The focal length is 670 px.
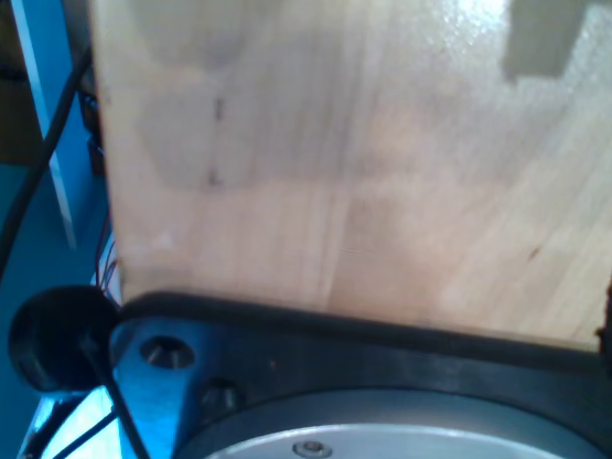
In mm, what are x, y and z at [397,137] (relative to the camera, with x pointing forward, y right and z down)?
(101, 14, -14)

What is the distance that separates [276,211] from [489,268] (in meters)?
0.04

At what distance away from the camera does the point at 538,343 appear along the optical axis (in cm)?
13.1

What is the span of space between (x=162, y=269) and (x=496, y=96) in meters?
0.07

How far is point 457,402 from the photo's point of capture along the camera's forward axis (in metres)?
0.14

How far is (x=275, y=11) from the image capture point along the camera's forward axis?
0.09 metres

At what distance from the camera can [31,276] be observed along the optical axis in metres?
1.01

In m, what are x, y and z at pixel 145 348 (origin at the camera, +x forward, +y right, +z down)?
(0.133, -0.032, 0.024)

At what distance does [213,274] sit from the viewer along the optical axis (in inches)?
4.91

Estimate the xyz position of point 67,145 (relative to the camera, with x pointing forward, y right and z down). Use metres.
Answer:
(0.971, -0.346, -0.123)

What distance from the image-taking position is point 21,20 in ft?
2.62

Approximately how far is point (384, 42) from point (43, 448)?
165mm

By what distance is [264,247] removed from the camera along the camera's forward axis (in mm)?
119

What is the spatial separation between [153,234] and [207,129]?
0.085 ft

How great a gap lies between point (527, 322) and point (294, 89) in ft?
0.21

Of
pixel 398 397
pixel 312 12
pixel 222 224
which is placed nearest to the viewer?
pixel 312 12

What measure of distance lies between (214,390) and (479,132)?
0.08 m

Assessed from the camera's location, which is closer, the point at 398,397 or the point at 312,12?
the point at 312,12

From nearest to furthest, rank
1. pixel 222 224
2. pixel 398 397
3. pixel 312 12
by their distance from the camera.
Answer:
pixel 312 12
pixel 222 224
pixel 398 397

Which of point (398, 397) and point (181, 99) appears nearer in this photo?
point (181, 99)

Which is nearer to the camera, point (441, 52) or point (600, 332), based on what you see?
point (441, 52)

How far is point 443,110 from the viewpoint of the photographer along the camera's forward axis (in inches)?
3.83

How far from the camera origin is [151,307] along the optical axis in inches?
5.03
